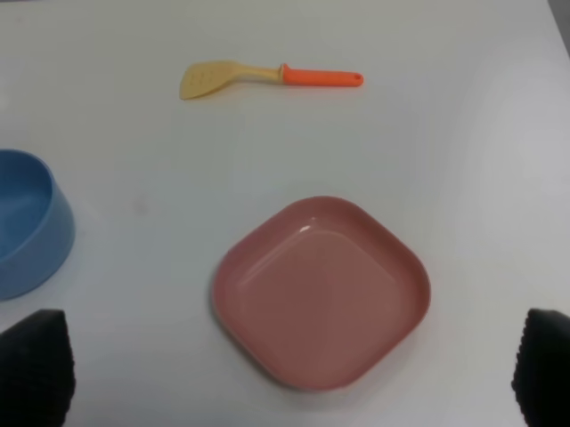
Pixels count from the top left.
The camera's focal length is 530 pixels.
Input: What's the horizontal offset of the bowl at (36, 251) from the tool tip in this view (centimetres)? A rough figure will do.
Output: My estimate is 18 centimetres left.
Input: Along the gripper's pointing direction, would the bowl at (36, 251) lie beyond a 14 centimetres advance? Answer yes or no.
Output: Yes.
